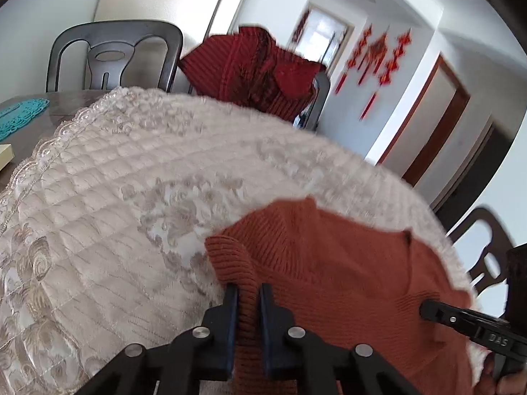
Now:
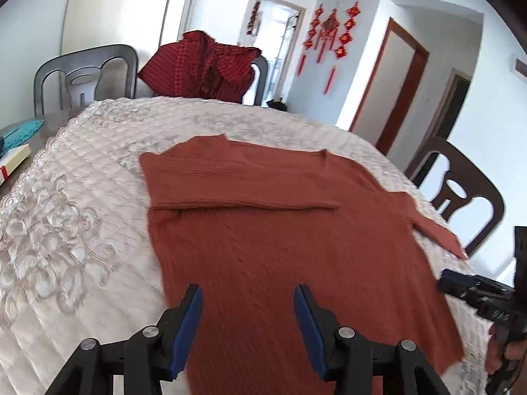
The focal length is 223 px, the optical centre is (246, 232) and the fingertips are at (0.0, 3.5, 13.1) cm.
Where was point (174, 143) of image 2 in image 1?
[239, 199]
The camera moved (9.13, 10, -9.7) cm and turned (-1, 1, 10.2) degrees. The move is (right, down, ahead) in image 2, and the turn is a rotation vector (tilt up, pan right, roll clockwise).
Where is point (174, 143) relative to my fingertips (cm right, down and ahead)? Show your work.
In image 1: (239, 199)
Lens distortion: too large to triangulate
Estimated depth ≈ 30.6 cm
Right of the camera ≈ -10.9 cm
Down from the camera ≈ -13.5 cm
From the fingertips = (right, down, depth) − fingertips = (-10.9, -13.5, 30.6) − (0.0, 3.5, 13.1) = (-10.9, -17.0, 17.5) cm
If I closed now, would that point be between the fingertips? no
